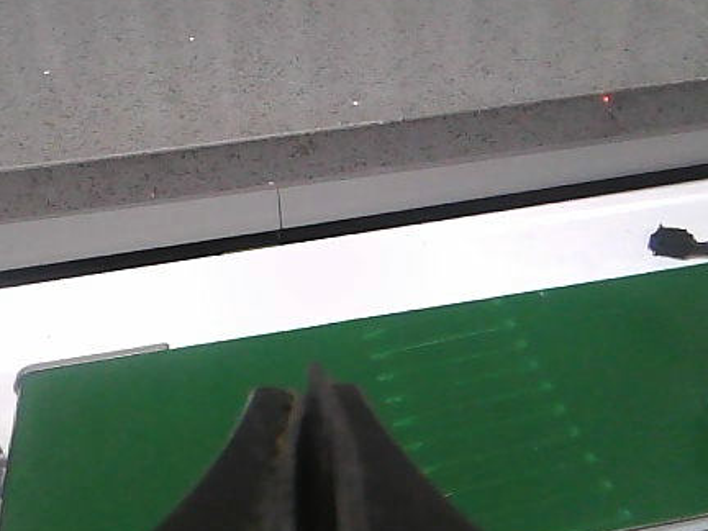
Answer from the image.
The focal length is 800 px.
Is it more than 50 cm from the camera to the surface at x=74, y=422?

no

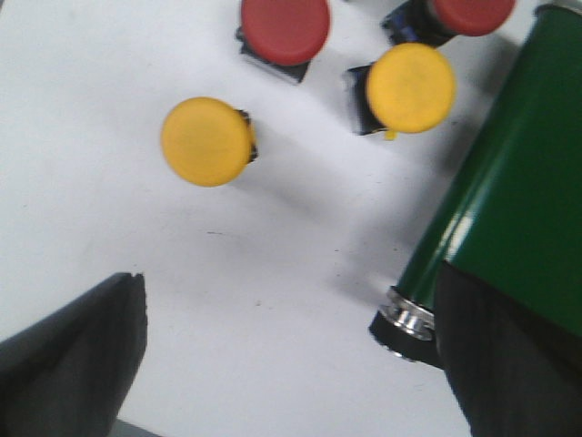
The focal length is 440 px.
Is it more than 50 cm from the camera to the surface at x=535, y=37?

no

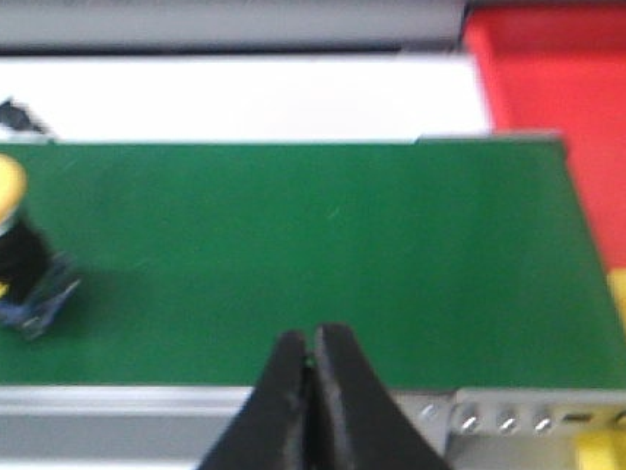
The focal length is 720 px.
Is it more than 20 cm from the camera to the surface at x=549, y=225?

yes

